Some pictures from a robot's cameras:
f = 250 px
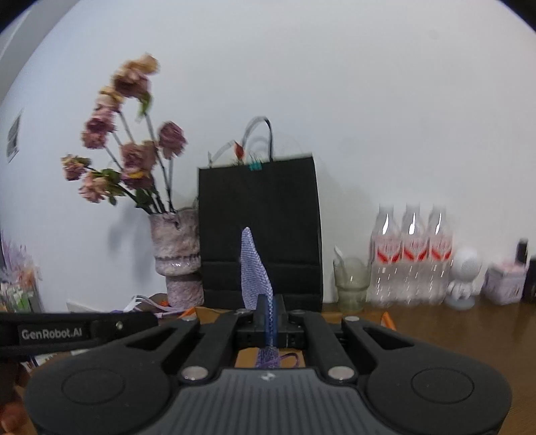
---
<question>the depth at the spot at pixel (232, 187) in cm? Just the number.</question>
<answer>49.8</answer>
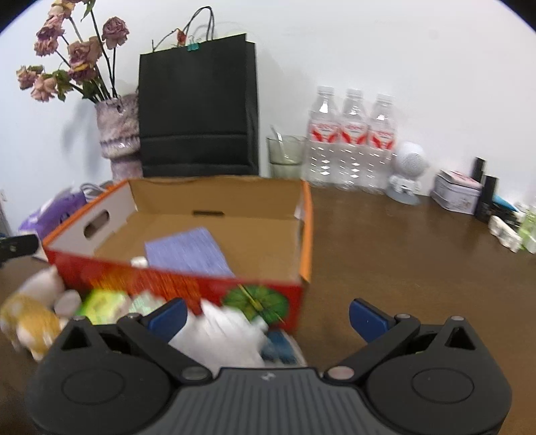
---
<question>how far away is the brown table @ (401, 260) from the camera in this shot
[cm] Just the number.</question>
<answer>32.9</answer>
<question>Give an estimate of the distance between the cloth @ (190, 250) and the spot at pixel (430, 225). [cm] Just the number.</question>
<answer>43.7</answer>
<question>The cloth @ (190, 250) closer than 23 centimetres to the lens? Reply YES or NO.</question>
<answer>NO</answer>
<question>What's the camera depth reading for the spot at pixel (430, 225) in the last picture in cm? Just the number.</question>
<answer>42.1</answer>
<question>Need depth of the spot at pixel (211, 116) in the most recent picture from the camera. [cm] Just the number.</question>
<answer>43.4</answer>
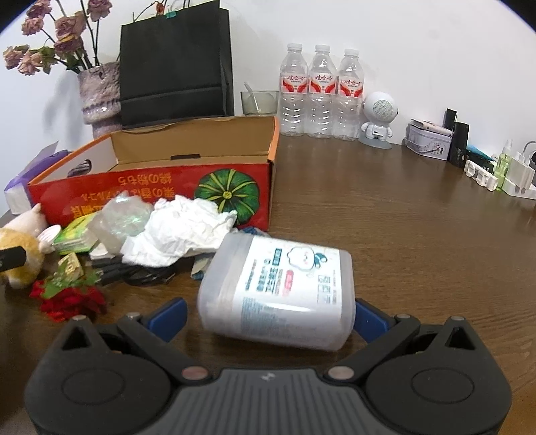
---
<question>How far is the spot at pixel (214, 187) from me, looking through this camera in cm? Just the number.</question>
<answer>21.2</answer>
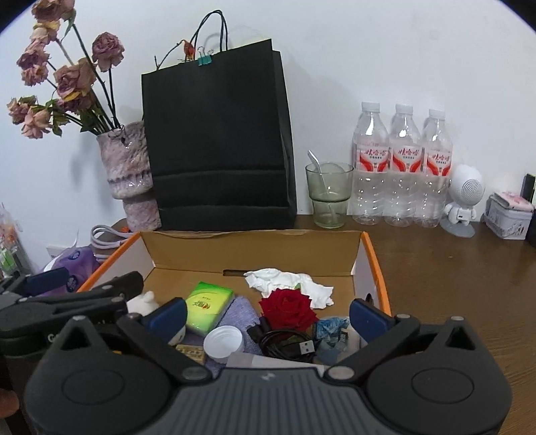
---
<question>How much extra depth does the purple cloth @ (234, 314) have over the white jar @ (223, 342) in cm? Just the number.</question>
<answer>5.0</answer>
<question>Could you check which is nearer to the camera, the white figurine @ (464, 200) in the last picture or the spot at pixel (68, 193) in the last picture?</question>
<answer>white figurine @ (464, 200) in the last picture</answer>
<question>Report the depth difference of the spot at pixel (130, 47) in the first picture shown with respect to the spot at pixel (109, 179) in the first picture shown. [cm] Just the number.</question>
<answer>10.7</answer>
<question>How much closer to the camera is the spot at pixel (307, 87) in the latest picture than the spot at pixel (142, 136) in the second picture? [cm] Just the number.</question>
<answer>7.6</answer>
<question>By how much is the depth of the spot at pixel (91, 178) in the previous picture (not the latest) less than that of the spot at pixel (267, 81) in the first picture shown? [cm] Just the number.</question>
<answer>32.0</answer>
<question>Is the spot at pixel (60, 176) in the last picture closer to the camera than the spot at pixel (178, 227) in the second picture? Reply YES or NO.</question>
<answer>NO</answer>
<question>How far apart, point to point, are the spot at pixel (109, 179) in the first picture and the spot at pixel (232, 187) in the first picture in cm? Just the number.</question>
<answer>30.2</answer>
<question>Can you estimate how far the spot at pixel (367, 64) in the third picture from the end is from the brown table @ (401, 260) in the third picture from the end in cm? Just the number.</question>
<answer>42.6</answer>
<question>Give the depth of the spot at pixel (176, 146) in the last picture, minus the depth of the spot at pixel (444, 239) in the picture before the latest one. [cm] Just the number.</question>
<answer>15.4</answer>
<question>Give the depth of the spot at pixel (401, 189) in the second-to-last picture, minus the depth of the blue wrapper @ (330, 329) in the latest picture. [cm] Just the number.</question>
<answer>9.9</answer>
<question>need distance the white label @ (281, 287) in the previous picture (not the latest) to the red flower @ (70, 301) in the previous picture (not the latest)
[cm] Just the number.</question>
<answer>14.4</answer>
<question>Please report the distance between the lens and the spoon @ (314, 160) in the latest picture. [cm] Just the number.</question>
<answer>46.4</answer>
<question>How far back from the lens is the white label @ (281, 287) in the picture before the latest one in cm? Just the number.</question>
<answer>13.2</answer>
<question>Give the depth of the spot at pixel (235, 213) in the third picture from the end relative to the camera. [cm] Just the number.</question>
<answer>42.5</answer>
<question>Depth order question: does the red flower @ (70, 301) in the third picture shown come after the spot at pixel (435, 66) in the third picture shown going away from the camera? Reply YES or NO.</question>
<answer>NO</answer>
